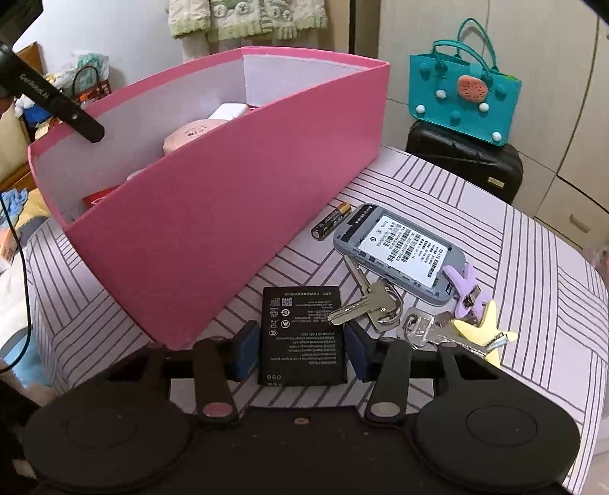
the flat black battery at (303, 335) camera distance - 13.9 cm.
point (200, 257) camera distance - 13.6 cm.
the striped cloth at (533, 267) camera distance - 19.7 cm.
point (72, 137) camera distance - 18.1 cm.
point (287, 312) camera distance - 14.6 cm.
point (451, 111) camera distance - 60.8 cm.
